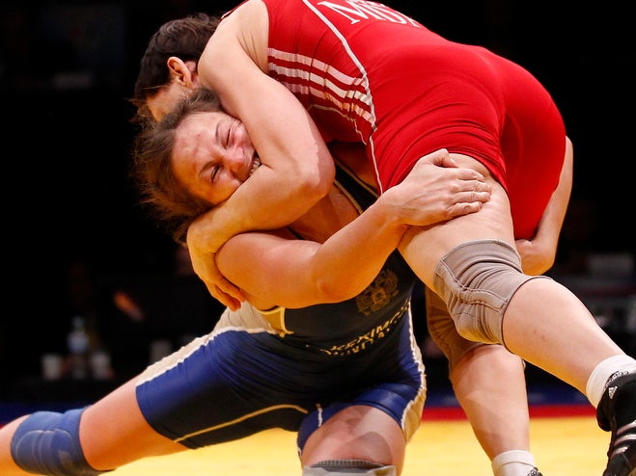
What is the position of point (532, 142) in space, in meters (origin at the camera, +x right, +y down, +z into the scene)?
(0.36, -0.16, 4.07)

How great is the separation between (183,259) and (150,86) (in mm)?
7582

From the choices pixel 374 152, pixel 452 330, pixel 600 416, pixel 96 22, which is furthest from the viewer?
pixel 96 22

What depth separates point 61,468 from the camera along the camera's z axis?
4825 mm

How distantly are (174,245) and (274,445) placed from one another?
266 inches

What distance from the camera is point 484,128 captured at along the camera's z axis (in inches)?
144

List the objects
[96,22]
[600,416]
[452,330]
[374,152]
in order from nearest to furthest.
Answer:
1. [600,416]
2. [374,152]
3. [452,330]
4. [96,22]

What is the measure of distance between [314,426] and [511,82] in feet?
3.16

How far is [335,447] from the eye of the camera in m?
4.45

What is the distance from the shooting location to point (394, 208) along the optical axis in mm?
3401

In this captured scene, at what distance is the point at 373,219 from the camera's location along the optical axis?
3455mm

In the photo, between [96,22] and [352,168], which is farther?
[96,22]

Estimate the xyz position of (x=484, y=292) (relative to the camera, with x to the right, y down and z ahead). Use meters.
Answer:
(0.23, 0.07, 3.24)

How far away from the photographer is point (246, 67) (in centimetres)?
407

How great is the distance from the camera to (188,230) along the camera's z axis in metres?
4.26

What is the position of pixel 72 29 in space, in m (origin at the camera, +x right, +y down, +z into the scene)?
(-1.47, -1.25, 14.31)

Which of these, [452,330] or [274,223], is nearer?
[274,223]

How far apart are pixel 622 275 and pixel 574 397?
2.78m

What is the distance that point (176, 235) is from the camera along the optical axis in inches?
179

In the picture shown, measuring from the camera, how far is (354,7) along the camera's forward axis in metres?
4.22

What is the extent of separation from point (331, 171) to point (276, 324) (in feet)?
2.03

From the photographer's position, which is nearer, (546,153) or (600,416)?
(600,416)

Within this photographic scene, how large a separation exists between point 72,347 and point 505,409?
778cm
